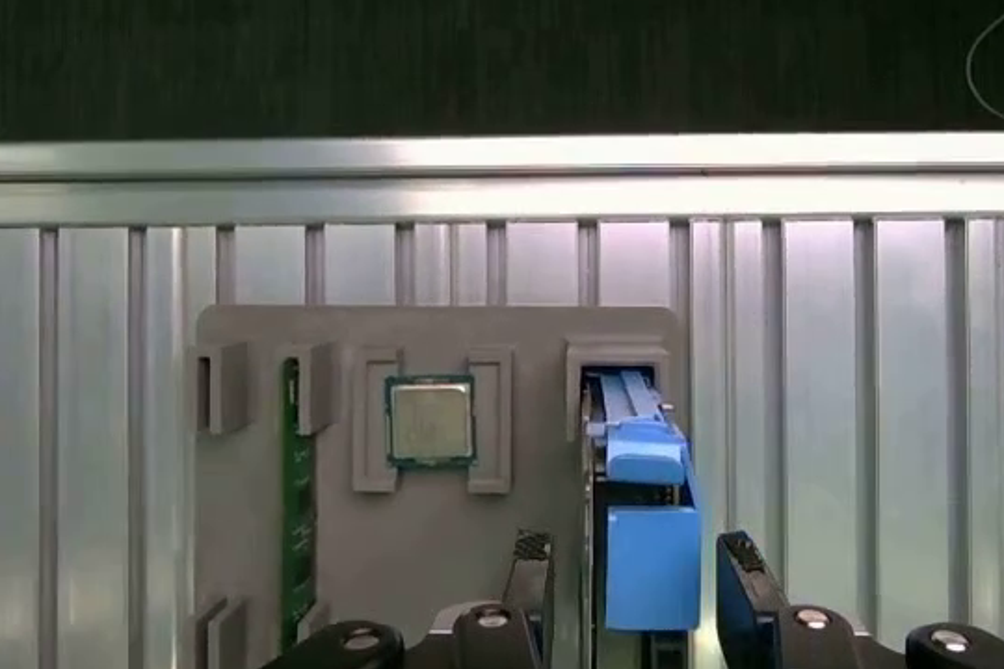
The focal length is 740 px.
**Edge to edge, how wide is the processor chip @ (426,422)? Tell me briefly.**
Something like 3.5 centimeters.

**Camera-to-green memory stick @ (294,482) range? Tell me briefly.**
Approximately 29.0 centimeters.

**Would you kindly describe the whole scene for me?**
A grey holder sits on a ribbed silver metal surface, carrying a green circuit board stick, a square processor chip and a part with bright blue pieces. Two black gripper fingers reach in from the bottom, one on either side of the blue part. A dark area runs across the top of the picture.

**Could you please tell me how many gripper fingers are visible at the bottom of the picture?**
There are two gripper fingers visible.

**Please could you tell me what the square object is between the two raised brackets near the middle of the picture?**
A computer processor chip.

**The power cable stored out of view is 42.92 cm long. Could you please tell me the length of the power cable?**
42.92 cm.

